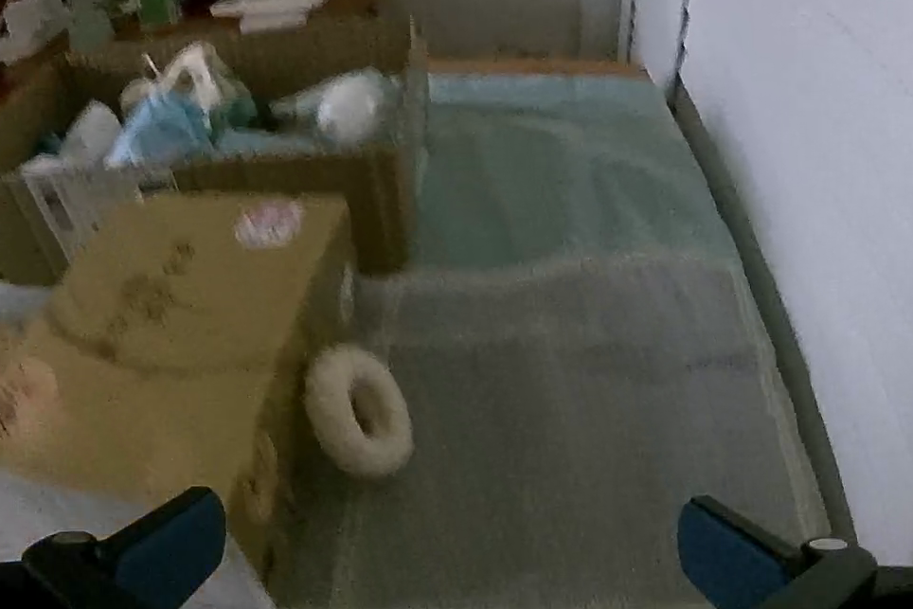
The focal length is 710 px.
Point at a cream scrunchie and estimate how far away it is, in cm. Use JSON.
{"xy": [354, 402], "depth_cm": 22.6}
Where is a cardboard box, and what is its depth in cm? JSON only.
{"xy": [28, 226], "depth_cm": 28.0}
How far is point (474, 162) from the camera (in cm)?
35.5
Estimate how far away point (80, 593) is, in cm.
7.0
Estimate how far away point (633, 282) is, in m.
0.280
